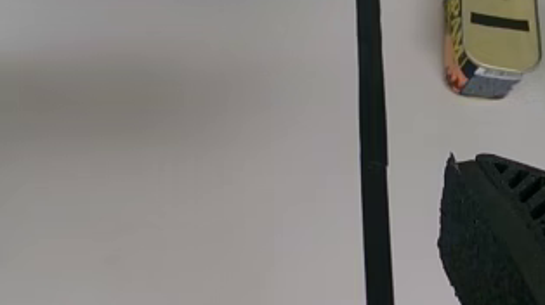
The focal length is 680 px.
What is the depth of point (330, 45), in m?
0.516
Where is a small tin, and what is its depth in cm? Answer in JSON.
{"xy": [493, 42], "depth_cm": 47.3}
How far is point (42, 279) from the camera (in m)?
0.425
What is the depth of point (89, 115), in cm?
47.6
